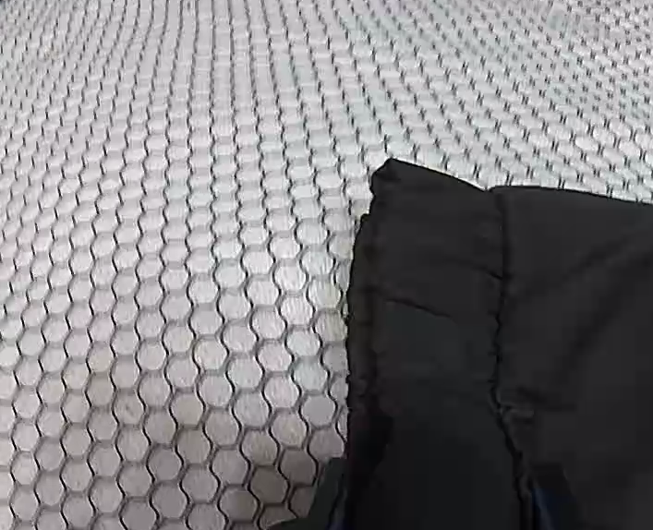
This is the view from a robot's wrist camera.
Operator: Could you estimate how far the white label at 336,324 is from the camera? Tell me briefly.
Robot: There isn't a white label in this view.
Operator: Is there a white honeycomb-patterned cover in this image? Return a boolean.
Robot: true
